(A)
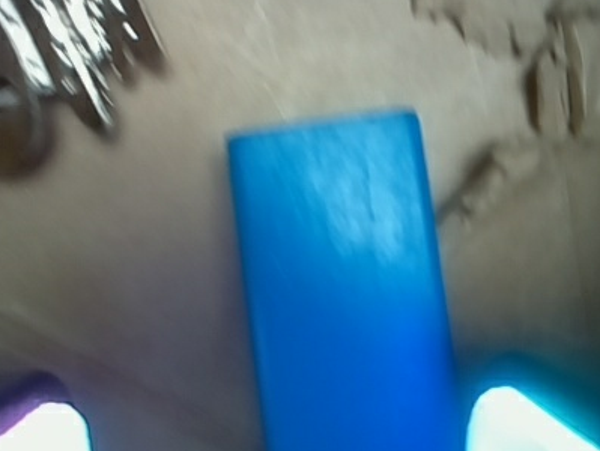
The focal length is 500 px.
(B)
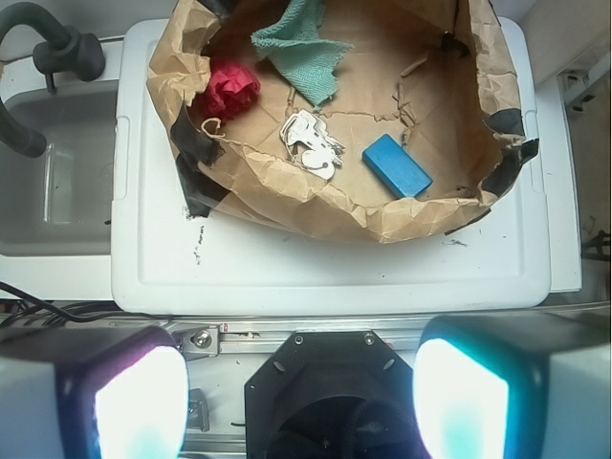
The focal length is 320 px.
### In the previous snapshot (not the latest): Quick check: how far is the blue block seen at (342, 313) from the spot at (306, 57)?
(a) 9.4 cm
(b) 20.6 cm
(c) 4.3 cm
c

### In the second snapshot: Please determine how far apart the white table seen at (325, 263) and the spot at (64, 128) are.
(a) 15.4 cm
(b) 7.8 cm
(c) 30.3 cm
c

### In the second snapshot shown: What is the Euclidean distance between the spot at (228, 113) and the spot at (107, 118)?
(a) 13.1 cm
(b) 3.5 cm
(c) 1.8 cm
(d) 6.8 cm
a

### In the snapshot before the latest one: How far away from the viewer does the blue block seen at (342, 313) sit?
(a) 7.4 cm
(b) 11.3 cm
a

